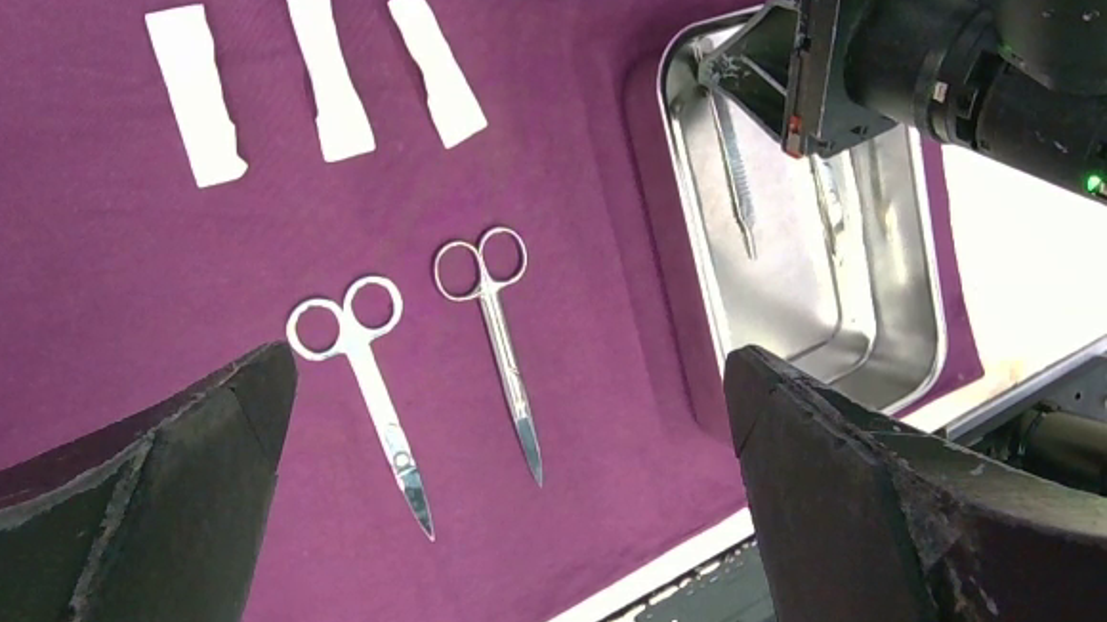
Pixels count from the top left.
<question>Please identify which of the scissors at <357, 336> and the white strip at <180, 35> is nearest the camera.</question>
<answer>Going with the white strip.</answer>
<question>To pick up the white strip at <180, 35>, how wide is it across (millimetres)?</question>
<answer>Maybe 20 millimetres.</answer>
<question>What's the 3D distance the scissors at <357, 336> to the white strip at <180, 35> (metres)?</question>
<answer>I'd say 0.147 metres.</answer>
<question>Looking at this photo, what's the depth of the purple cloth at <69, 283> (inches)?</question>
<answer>It's about 11.6 inches away.</answer>
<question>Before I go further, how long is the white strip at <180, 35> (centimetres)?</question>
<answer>I'd put the white strip at <180, 35> at 7.1 centimetres.</answer>
